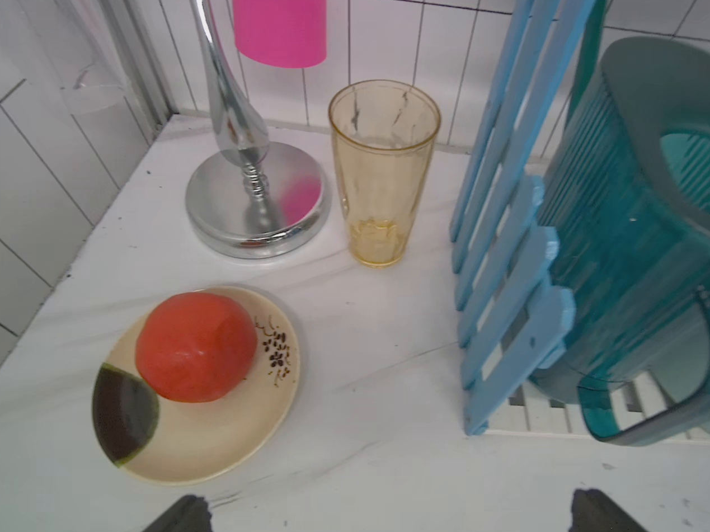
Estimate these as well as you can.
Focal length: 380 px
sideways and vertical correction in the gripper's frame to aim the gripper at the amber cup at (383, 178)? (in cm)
In the tool frame, pointing the fingers straight at the amber cup at (383, 178) calls for a shift of 0.8 centimetres right and 3.4 centimetres up.
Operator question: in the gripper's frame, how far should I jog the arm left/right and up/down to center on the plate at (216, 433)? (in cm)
The alignment correction needed for the plate at (216, 433) in the gripper frame is 11.7 centimetres left and 12.5 centimetres down.
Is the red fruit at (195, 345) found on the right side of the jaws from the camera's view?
No
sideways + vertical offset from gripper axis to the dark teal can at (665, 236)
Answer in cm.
The gripper should go 12.6 centimetres right and 3.5 centimetres up.
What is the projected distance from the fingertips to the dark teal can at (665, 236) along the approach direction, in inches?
Close to 3.7 inches.
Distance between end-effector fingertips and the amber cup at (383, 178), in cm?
That's about 21.9 centimetres.
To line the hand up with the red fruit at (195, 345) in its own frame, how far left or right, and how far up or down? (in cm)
The alignment correction needed for the red fruit at (195, 345) in the end effector's frame is 11.8 centimetres left and 5.4 centimetres down.
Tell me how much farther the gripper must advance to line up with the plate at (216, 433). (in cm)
14.3 centimetres more.
